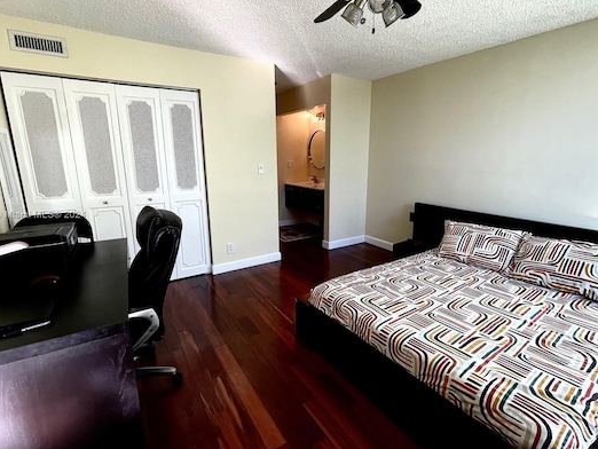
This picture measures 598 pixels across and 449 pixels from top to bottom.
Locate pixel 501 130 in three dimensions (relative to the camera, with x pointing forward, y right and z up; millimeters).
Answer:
(2801, 2041, 958)

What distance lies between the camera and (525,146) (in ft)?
8.71

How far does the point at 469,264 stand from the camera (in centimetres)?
251

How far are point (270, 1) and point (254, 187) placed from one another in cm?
194

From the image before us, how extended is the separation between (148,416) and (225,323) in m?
0.89

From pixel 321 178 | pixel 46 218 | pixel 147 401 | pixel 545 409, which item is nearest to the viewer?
pixel 545 409

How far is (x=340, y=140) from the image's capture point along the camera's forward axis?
4.03 m

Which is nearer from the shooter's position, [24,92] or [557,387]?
[557,387]

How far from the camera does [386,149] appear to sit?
13.2 feet

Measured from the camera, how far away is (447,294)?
1945mm

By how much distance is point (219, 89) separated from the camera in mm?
3103

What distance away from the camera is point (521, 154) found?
2690 mm

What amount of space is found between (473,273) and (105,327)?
8.10ft

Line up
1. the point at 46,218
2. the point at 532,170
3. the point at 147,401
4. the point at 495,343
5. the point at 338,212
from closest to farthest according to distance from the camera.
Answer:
the point at 495,343
the point at 147,401
the point at 46,218
the point at 532,170
the point at 338,212

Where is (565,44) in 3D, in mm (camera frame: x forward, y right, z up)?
(2295, 2239, 1518)

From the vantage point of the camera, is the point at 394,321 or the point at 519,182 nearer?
the point at 394,321

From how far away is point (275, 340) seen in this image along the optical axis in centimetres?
224

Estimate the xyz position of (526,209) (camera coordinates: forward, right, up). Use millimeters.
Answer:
(2735, 2225, 157)

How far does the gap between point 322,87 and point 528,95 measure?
7.85 ft

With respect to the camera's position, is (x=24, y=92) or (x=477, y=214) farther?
(x=477, y=214)

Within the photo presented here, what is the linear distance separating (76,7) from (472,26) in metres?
3.11

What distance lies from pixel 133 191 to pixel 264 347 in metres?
2.04

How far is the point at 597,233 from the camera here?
227 cm
